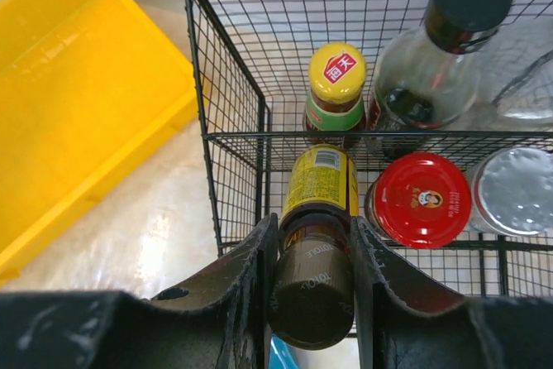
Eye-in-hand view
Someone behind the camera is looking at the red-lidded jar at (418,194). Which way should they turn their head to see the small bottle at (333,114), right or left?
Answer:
left
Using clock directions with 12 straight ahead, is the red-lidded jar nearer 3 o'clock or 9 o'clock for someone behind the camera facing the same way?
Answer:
3 o'clock
